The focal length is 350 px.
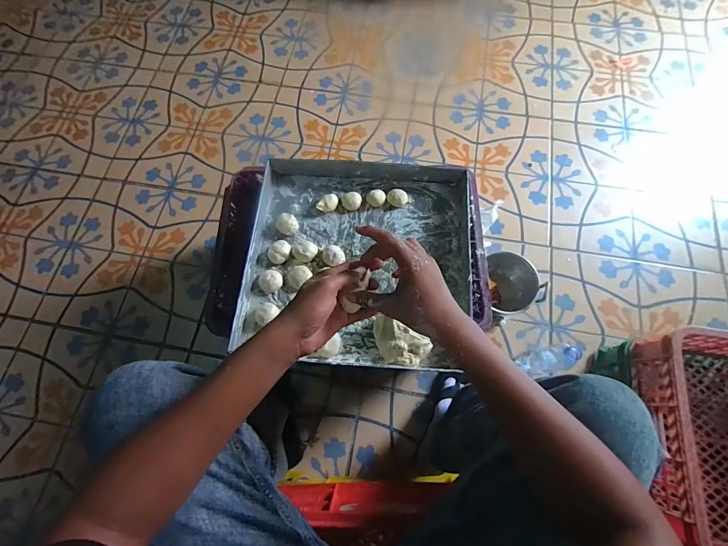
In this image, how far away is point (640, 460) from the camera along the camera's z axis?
1.224ft

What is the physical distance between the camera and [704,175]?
1166mm

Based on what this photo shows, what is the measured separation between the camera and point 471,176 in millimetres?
813

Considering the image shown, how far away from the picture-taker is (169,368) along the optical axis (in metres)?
0.440

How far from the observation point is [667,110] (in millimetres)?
1289

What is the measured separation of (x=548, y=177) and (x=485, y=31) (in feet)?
2.205

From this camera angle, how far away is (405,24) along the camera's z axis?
4.690ft

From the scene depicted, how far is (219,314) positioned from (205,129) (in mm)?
786

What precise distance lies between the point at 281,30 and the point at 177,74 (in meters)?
0.448

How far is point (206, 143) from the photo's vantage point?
1.205 m

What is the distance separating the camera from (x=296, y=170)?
818 mm

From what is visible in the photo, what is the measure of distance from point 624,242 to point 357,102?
1.010 metres

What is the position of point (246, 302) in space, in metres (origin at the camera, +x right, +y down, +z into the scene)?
(-0.241, 0.061, 0.708)

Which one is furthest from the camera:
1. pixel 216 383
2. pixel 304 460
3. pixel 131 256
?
pixel 131 256

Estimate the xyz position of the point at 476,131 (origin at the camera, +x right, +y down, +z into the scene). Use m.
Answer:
(0.395, -0.497, 1.214)

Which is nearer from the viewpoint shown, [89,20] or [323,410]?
[323,410]

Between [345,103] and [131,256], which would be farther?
[345,103]

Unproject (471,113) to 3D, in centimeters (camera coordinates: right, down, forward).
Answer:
(38.4, -56.9, 123.2)

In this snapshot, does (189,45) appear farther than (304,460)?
Yes

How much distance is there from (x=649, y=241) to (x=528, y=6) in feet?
3.559

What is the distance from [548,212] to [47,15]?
2052 millimetres

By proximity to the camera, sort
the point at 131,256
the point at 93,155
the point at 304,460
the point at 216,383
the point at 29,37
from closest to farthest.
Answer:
the point at 216,383, the point at 304,460, the point at 131,256, the point at 93,155, the point at 29,37

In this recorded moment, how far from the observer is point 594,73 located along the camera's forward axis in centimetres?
130.6
